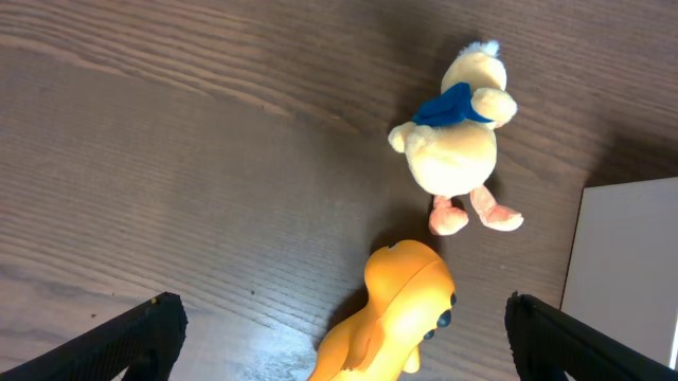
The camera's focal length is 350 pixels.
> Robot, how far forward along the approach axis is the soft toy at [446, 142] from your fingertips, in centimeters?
16.1
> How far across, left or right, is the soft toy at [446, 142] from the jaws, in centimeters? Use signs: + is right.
+7.4
